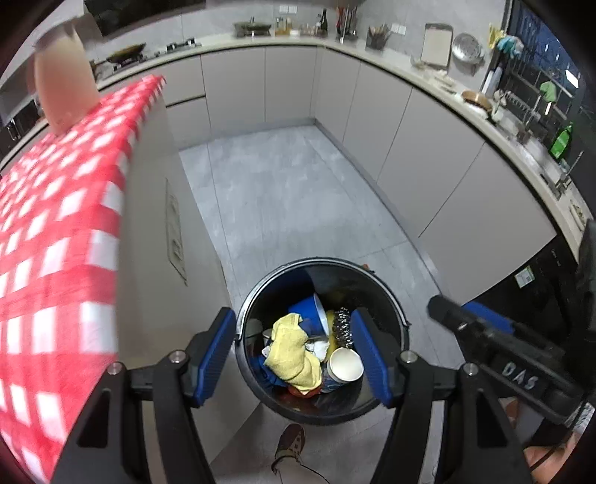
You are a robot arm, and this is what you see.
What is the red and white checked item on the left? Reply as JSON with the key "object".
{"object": "tablecloth"}

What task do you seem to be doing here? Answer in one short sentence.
I seem to be handling a bin full of mixed items in a kitchen.

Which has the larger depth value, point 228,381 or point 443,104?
Point 443,104.

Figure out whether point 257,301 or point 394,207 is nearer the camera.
Point 257,301.

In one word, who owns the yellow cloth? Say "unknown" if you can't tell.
Unknown

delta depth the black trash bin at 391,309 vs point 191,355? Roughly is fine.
249 mm.

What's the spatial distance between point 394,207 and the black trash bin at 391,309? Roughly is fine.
1089 mm.

